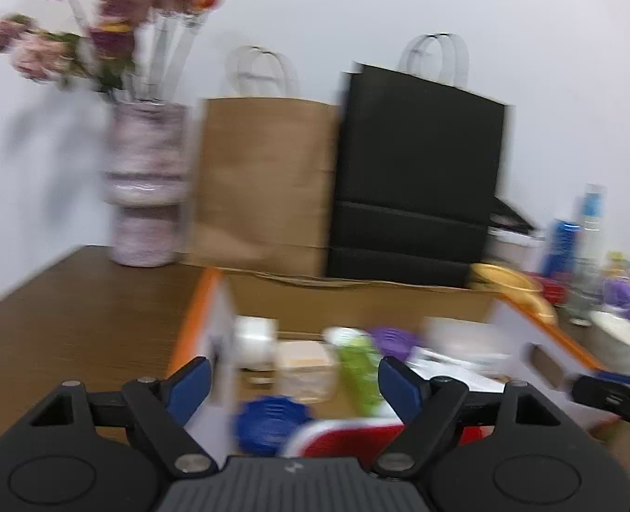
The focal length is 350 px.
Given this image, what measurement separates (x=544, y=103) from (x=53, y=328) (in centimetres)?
87.4

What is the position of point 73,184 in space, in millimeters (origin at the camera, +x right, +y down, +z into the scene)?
(-444, -141, 520)

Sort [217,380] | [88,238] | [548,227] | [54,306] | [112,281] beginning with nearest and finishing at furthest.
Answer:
[217,380]
[54,306]
[112,281]
[88,238]
[548,227]

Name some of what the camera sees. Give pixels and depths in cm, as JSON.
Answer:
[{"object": "green bottle", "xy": [358, 367], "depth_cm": 27.5}, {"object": "blue cap", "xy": [272, 422], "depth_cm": 19.8}]

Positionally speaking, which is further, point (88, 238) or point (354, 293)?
point (88, 238)

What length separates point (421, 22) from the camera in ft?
1.593

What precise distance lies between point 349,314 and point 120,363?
225 mm

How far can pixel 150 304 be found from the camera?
0.369 meters

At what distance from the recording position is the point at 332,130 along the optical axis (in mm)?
479

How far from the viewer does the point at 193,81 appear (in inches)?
19.35

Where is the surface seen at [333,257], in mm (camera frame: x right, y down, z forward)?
(26, 1, 486)

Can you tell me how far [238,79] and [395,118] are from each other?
0.257 m

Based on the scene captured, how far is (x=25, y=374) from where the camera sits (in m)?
0.205

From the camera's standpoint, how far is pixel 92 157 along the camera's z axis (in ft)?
1.676

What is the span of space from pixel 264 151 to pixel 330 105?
0.391 feet

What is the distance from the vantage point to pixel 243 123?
478mm

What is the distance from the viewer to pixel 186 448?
0.197ft

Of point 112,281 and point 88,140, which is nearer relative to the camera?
point 112,281
